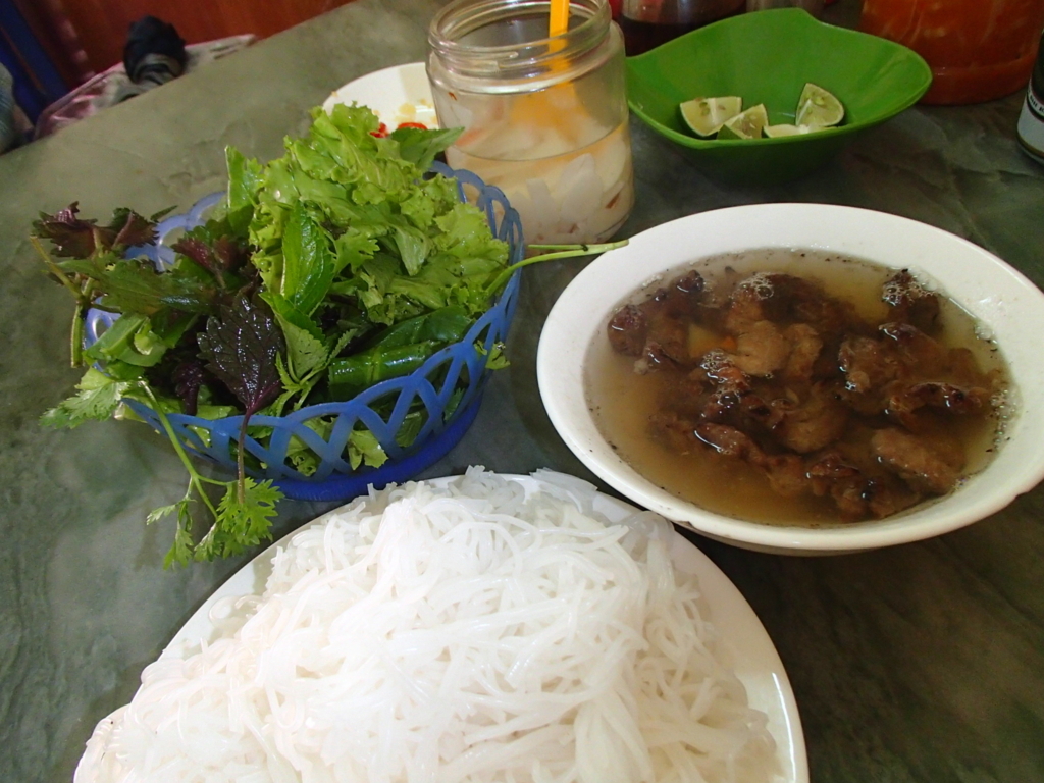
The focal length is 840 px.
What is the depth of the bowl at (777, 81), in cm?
50.7
